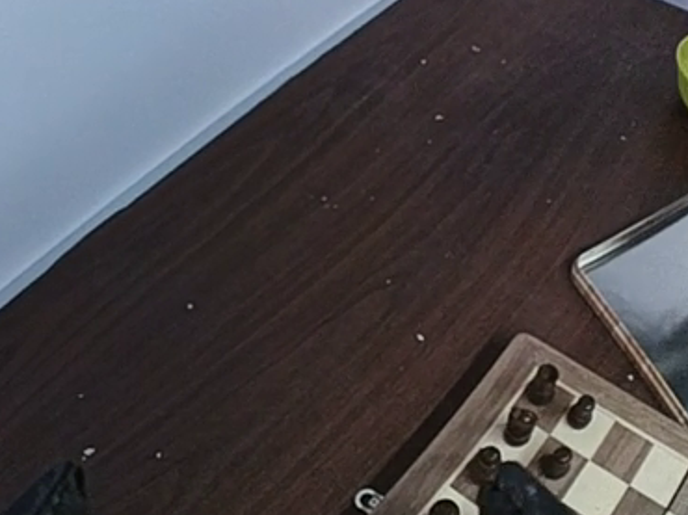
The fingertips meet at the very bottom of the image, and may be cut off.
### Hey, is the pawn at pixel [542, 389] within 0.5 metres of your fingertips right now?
yes

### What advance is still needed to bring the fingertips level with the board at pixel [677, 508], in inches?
4.4 inches from the fingertips.

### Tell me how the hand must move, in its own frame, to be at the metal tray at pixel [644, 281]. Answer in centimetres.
It's 26.5 centimetres to the right, 15.2 centimetres down and 27.6 centimetres forward in the gripper's frame.

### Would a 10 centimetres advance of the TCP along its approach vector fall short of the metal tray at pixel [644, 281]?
yes

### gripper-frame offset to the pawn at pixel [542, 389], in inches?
In the tool frame, the offset from the fingertips to the pawn at pixel [542, 389] is 6.1 inches to the right, 6.7 inches down and 7.6 inches forward.

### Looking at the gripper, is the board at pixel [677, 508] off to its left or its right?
The answer is right.

